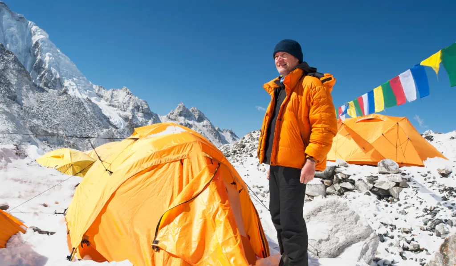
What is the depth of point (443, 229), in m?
5.086
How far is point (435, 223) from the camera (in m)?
5.332
